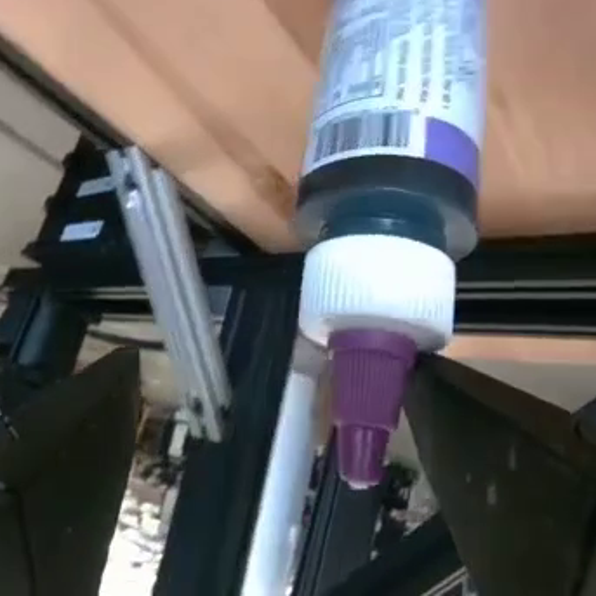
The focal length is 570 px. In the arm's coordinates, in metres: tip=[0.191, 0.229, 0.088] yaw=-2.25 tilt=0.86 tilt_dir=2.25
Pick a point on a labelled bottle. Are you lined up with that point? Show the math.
Labelled bottle: pixel (388, 185)
Where the gripper would land if it went straight down: (317, 252)
Error right in the image ≈ 0.010 m
Error up in the image ≈ 0.020 m
Image right, in the arm's axes = (cos(yaw), sin(yaw)) = (cos(-2.25), sin(-2.25)) = (-0.628, -0.778)
Image up, in the arm's axes = (-sin(yaw), cos(yaw)) = (0.778, -0.628)
Move = error right · image right + error up · image up = 0.010 · (-0.628, -0.778) + 0.020 · (0.778, -0.628) = (0.009, -0.020) m
New position = tip + move = (0.191, 0.229) + (0.009, -0.020) = (0.200, 0.209) m
Distance to move = √(0.009² + (-0.020)²) = 0.022 m
Lined up (within 0.02 m)? 0.022 ≥ 0.02, so no
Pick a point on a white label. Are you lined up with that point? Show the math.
White label: pixel (403, 42)
Where the gripper would land if it went straight down: (317, 252)
Error right in the image ≈ 0.008 m
Error up in the image ≈ 0.019 m
Image right, in the arm's axes = (cos(yaw), sin(yaw)) = (cos(-2.25), sin(-2.25)) = (-0.628, -0.778)
Image up, in the arm's axes = (-sin(yaw), cos(yaw)) = (0.778, -0.628)
Move = error right · image right + error up · image up = 0.008 · (-0.628, -0.778) + 0.019 · (0.778, -0.628) = (0.010, -0.018) m
New position = tip + move = (0.191, 0.229) + (0.010, -0.018) = (0.201, 0.211) m
Distance to move = √(0.010² + (-0.018)²) = 0.021 m
Lined up (within 0.02 m)? 0.021 ≥ 0.02, so no
